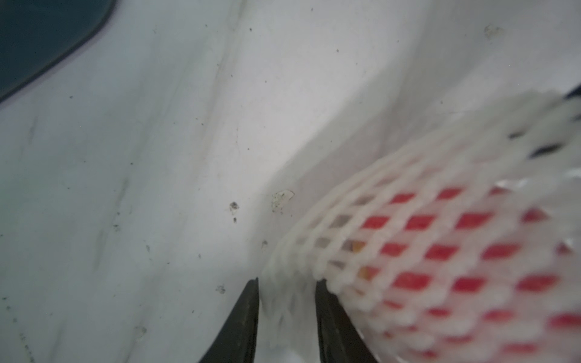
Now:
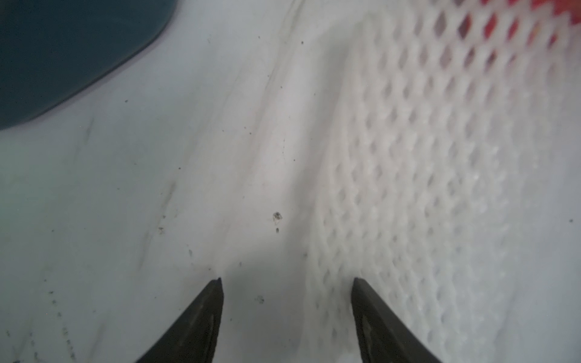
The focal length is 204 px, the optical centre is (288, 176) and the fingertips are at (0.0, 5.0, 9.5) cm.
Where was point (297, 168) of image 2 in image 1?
[252, 157]
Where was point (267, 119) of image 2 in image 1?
[218, 109]
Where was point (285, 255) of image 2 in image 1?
[244, 244]
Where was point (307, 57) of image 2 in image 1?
[256, 43]
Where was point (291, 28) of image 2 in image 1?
[238, 14]
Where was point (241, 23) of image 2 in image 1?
[187, 11]
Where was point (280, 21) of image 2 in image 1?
[226, 7]
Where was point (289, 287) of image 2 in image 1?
[250, 275]
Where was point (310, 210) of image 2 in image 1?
[266, 198]
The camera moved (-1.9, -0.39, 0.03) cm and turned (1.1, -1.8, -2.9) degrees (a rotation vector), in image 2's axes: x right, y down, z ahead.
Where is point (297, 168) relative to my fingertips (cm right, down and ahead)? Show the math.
Match in image 1: (252, 157)
Lens distortion: small
Corrected for the turn = (252, 157) rotated by (-1.1, 1.8, 2.9) degrees = (260, 159)
Parallax in x = 260 − 297 = -37 px
Pixels from centre = 260 − 288 = -28 px
Depth = (focal length × move right − pixels from centre × move ahead) ÷ parallax = (204 × (-1.9) − (-28) × 0.03) ÷ (-37) = (-387.6 − (-0.84)) ÷ (-37) = -386.76 ÷ (-37) = 10.5 cm
Right of the camera = (x − centre x) × depth ÷ focal length = (297 − 288) × 10.5 ÷ 204 = 0.5 cm
Down from the camera = (y − centre y) × depth ÷ focal length = (168 − 176) × 10.5 ÷ 204 = -0.4 cm
Offset = (right, down, depth) − fingertips = (0.5, -0.4, 10.5) − (0.0, 5.0, 9.5) = (0.5, -5.4, 1.0) cm
If I closed now, would that point be between the fingertips? no
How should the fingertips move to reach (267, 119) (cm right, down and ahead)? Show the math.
Match in image 1: (218, 109)
Lens distortion: small
Corrected for the turn = (218, 109) rotated by (-1.1, 1.8, 2.9) degrees = (229, 111)
Parallax in x = 229 − 267 = -38 px
Pixels from centre = 229 − 288 = -59 px
Depth = (focal length × move right − pixels from centre × move ahead) ÷ parallax = (204 × (-1.9) − (-59) × 0.03) ÷ (-38) = (-387.6 − (-1.77)) ÷ (-38) = -385.83 ÷ (-38) = 10.2 cm
Right of the camera ≈ -1.0 cm
Down from the camera ≈ -2.7 cm
Offset = (right, down, depth) − fingertips = (-1.0, -2.7, 10.2) − (0.0, 5.0, 9.5) = (-1.0, -7.7, 0.7) cm
If I closed now, would that point be between the fingertips? no
